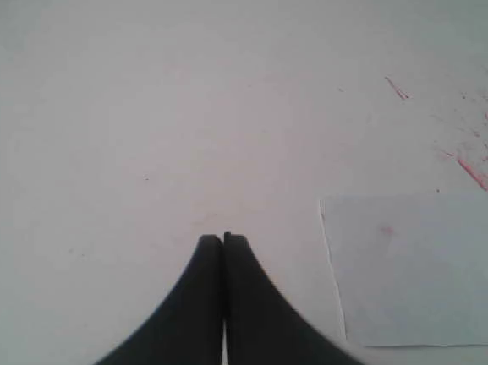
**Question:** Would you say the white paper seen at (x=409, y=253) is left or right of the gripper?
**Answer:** right

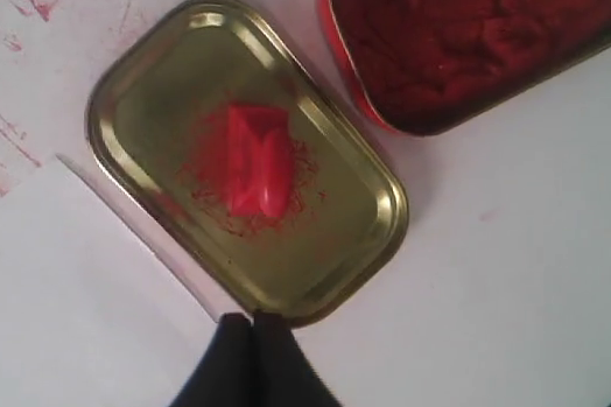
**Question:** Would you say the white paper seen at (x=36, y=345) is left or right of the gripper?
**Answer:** left

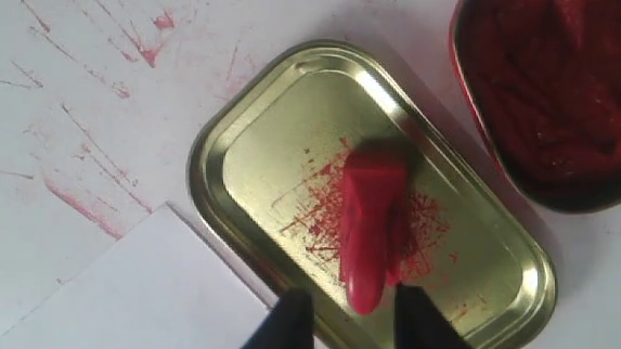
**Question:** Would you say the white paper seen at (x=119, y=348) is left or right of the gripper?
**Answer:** left

